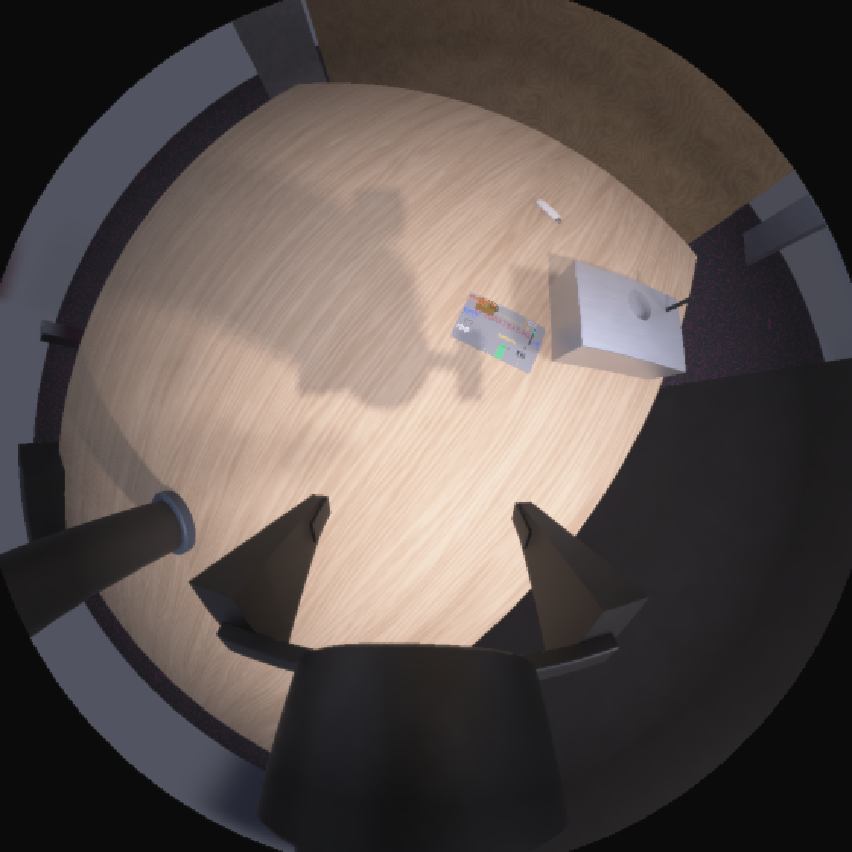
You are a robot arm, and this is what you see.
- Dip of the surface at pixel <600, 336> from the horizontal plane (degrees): 0
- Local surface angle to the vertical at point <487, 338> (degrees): 90
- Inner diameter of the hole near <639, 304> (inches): 1.2
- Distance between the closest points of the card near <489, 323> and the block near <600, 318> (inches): 0.3
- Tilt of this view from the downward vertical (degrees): 1
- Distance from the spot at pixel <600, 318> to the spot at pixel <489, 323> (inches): 4.2
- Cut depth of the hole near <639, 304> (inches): 0.4
